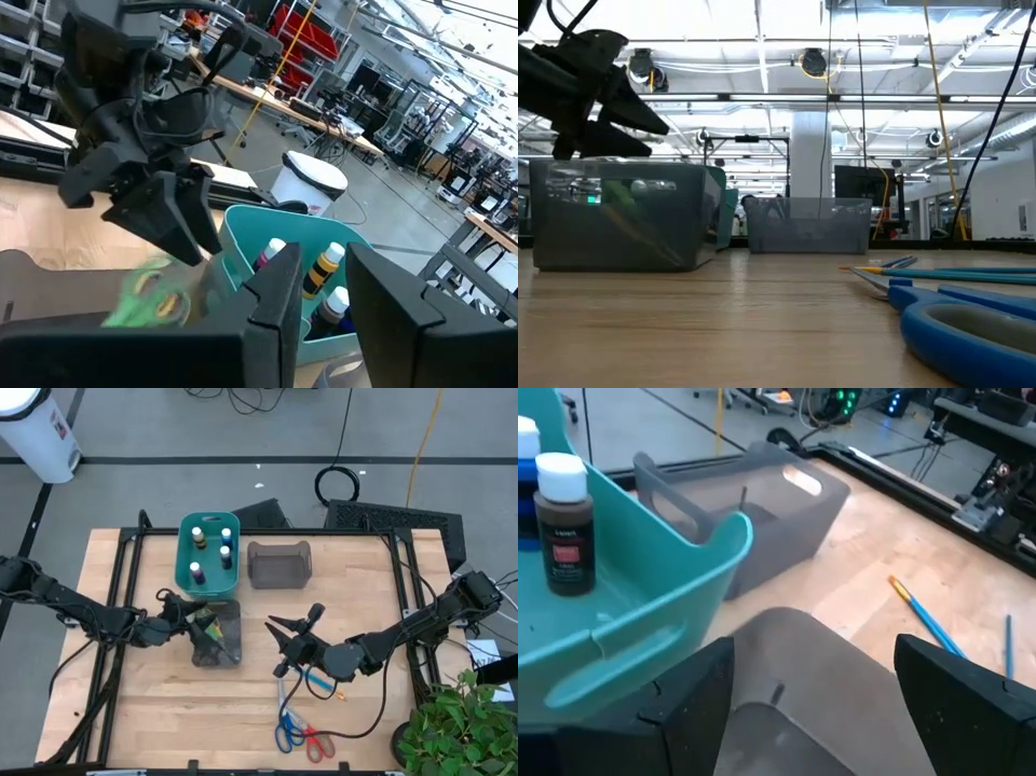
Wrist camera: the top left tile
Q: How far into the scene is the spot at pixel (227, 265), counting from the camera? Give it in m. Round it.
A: The spot at pixel (227, 265) sits about 0.40m away.
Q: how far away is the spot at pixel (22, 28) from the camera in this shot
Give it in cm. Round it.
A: The depth is 173cm.
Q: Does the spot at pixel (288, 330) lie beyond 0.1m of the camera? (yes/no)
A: no
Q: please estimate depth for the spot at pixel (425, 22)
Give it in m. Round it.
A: Depth: 4.83m.
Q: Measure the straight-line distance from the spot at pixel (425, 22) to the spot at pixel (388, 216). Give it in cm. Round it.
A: That's roughly 305cm.
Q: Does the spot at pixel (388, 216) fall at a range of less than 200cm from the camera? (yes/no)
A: no
